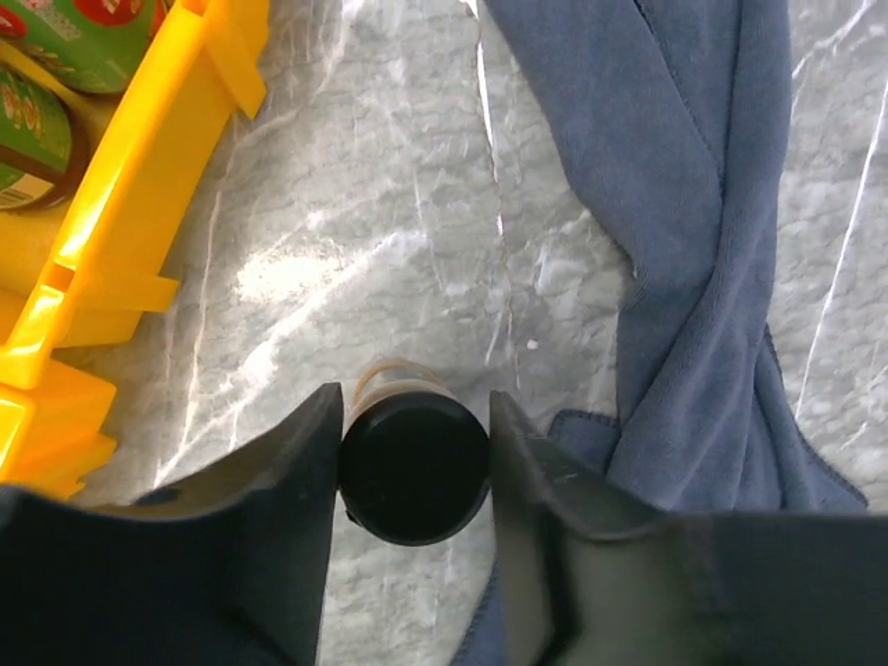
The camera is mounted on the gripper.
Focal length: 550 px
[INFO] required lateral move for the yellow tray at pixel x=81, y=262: Left
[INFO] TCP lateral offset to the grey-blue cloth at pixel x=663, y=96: Right by 10 centimetres
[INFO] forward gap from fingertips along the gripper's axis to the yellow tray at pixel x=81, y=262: 3 centimetres
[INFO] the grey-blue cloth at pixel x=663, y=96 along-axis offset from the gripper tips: 15 centimetres
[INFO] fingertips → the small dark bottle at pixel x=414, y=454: 2 centimetres
